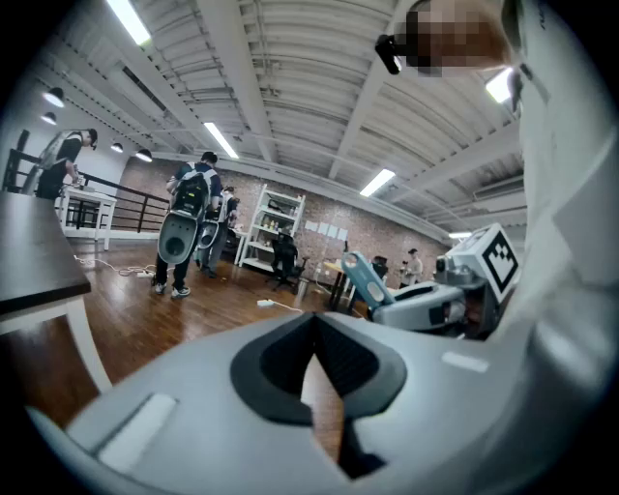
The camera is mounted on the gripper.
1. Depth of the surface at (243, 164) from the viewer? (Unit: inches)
about 148 in
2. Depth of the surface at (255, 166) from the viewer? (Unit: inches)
about 150 in
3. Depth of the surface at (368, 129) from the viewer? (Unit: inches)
about 74 in
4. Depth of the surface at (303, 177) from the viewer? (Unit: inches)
about 152 in
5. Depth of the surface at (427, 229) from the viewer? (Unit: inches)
about 165 in
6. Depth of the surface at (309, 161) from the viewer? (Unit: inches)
about 137 in
